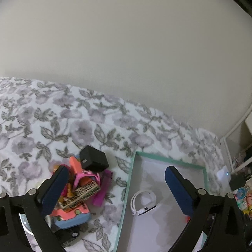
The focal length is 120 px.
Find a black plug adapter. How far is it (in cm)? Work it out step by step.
Pixel: (94, 158)
Edge pixels: (90, 145), (96, 172)
Span in pixels = sqrt((96 - 90)^2 + (172 - 145)^2) = 28 px
True span ≈ 5.3 cm
Distance = focal length * true span / span in pixels = 120 * 5.3 / 28 = 22.7 cm
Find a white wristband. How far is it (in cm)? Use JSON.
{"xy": [143, 201], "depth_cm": 22.1}
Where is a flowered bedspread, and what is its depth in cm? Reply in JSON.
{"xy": [29, 120], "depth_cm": 28.6}
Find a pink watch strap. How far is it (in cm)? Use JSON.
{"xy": [83, 175], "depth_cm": 19.9}
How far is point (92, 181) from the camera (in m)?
0.201
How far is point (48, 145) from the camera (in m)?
0.258
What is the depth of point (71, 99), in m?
0.369
